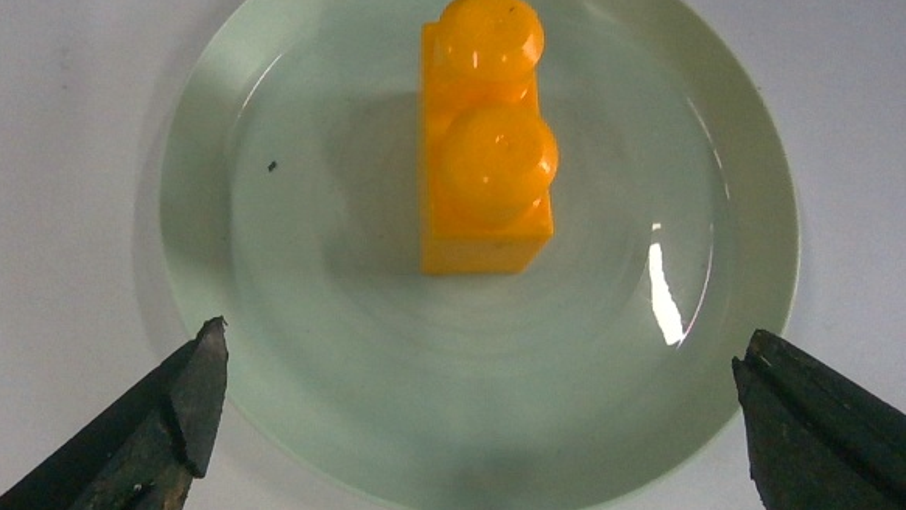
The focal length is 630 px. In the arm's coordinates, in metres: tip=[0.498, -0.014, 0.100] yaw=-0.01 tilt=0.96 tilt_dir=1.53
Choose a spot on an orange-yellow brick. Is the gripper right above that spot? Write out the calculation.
Orange-yellow brick: pixel (487, 154)
Going straight down, the gripper lands at: (444, 424)
Error right in the picture ≈ 0.007 m
Error up in the picture ≈ 0.051 m
Picture right, in the arm's axes = (cos(yaw), sin(yaw)) = (cos(-0.01), sin(-0.01)) = (1.000, -0.010)
Picture up, in the arm's axes = (-sin(yaw), cos(yaw)) = (0.010, 1.000)
Move = error right · picture right + error up · picture up = 0.007 · (1.000, -0.010) + 0.051 · (0.010, 1.000) = (0.008, 0.051) m
New position = tip + move = (0.498, -0.014) + (0.008, 0.051) = (0.506, 0.037) m
Length of the move = √(0.008² + 0.051²) = 0.052 m
Lined up (within 0.02 m)? 0.052 ≥ 0.02, so no
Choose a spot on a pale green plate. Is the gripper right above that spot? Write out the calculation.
Pale green plate: pixel (302, 22)
Going straight down, the gripper lands at: (444, 424)
Error right in the picture ≈ -0.044 m
Error up in the picture ≈ 0.129 m
Picture right, in the arm's axes = (cos(yaw), sin(yaw)) = (cos(-0.01), sin(-0.01)) = (1.000, -0.010)
Picture up, in the arm's axes = (-sin(yaw), cos(yaw)) = (0.010, 1.000)
Move = error right · picture right + error up · picture up = -0.044 · (1.000, -0.010) + 0.129 · (0.010, 1.000) = (-0.043, 0.129) m
New position = tip + move = (0.498, -0.014) + (-0.043, 0.129) = (0.455, 0.115) m
Length of the move = √((-0.043)² + 0.129²) = 0.136 m
Lined up (within 0.02 m)? 0.136 ≥ 0.02, so no
